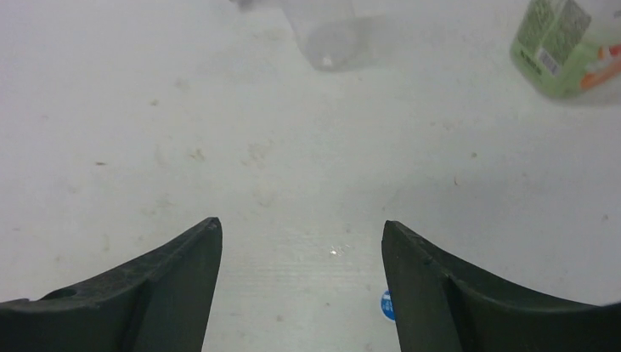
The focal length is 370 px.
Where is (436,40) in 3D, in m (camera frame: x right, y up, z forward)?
(0.124, 0.134, 0.366)

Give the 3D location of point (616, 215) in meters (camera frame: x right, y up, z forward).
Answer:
(0.235, -0.030, 0.281)

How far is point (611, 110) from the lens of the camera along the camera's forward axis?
1.003ft

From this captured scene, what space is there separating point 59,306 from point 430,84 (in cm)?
34.9

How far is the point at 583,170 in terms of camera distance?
29.6 cm

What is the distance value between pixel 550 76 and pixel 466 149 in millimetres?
84

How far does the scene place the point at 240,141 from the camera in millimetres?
382

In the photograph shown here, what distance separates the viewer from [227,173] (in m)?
0.374

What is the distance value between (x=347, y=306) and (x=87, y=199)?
30.8 cm

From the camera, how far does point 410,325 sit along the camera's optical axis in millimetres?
110

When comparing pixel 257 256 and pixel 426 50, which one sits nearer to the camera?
pixel 257 256

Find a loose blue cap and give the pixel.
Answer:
(386, 304)

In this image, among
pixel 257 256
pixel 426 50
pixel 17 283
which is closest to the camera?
pixel 257 256

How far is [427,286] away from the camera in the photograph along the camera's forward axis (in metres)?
0.094

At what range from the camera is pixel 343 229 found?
32.7 cm

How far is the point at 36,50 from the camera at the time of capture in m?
0.508

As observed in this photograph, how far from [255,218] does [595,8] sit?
0.297 meters

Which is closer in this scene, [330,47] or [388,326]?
[388,326]
